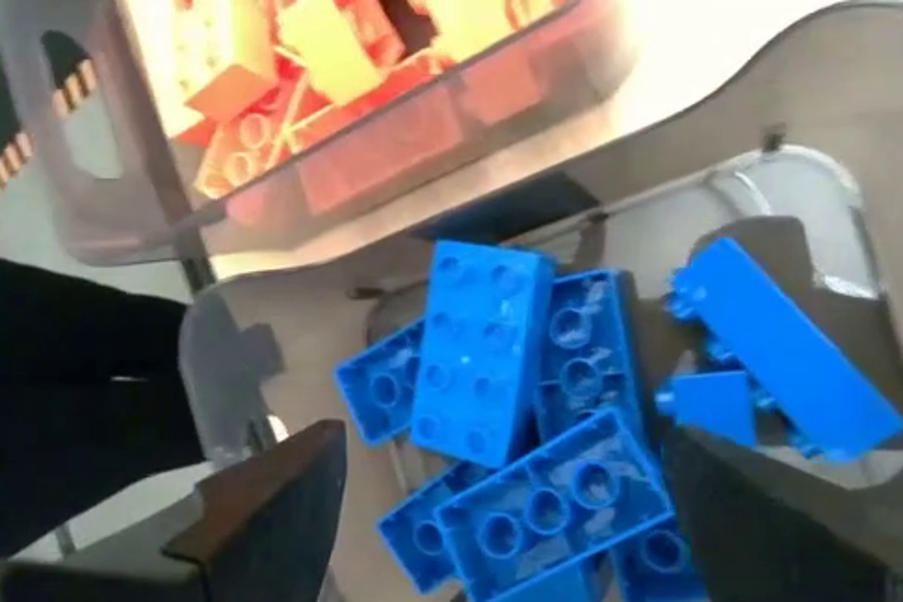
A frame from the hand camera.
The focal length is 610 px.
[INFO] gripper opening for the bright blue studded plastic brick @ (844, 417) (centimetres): 2.0
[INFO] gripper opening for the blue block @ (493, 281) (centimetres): 3.5
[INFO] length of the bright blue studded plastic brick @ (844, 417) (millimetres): 65
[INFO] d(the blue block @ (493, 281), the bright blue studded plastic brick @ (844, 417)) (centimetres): 9.8
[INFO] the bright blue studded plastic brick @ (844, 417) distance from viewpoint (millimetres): 153
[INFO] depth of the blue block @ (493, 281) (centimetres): 17.3
